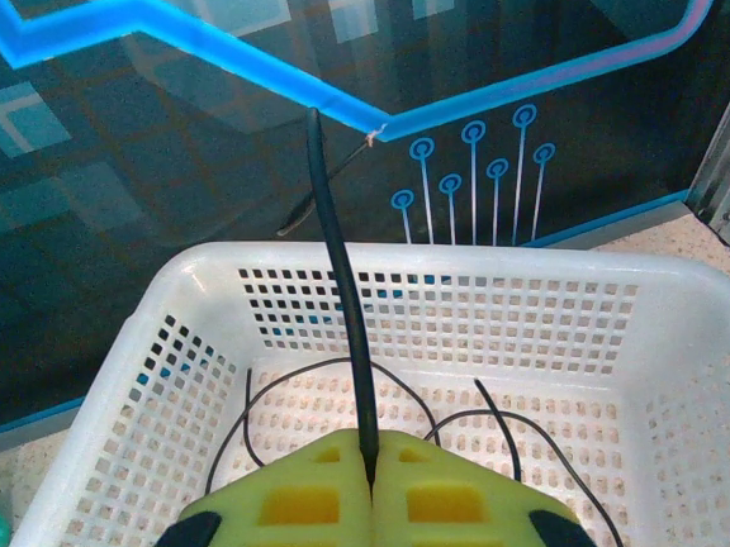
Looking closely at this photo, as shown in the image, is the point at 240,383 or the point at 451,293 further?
the point at 240,383

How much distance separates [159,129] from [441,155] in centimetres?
17.9

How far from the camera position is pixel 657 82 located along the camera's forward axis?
1.121 feet

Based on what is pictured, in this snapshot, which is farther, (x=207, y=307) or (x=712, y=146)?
(x=712, y=146)

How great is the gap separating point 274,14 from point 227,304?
0.625ft

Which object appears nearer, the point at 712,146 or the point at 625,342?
the point at 625,342

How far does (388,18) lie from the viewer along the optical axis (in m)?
0.26

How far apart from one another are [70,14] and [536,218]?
34.8cm

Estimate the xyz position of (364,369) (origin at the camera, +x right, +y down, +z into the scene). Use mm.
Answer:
(0, 17, 89)

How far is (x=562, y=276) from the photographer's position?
11.18 inches

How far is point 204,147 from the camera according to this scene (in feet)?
0.94

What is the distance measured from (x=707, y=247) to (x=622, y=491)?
21.9 centimetres

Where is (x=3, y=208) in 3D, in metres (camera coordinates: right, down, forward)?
(-0.204, -0.037, 0.277)

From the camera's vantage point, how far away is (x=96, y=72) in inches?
9.42

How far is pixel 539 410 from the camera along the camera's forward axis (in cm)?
32.9

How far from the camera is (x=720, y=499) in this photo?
237mm

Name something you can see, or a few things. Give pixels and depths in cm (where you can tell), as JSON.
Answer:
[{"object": "white basket", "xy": [465, 264], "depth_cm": 29.4}, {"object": "black cable", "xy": [340, 284]}]

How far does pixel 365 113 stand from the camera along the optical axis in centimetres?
29.8
